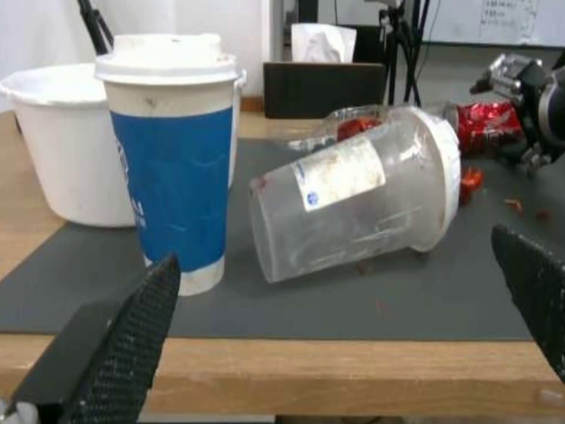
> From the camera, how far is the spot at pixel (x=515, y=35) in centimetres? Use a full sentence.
From the lens, the spot at pixel (x=515, y=35) is about 234.8 cm away.
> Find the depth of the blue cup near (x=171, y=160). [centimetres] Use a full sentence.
Relative to the camera, the blue cup near (x=171, y=160) sits at a depth of 22.6 cm.
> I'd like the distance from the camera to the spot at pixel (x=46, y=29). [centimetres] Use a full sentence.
The camera depth at the spot at pixel (x=46, y=29) is 77.0 cm.
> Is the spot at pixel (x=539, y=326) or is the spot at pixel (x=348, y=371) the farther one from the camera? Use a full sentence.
Ranking the spot at pixel (x=539, y=326) and the spot at pixel (x=348, y=371) by depth, the farther comes out as the spot at pixel (x=348, y=371).
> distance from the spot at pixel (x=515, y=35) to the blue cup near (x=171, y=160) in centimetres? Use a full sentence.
A straight line from the spot at pixel (x=515, y=35) to the blue cup near (x=171, y=160) would be 276.8 cm long.
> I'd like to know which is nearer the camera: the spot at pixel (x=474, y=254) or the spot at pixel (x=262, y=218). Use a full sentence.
From the camera's viewpoint, the closer of the spot at pixel (x=474, y=254) and the spot at pixel (x=262, y=218) is the spot at pixel (x=262, y=218).
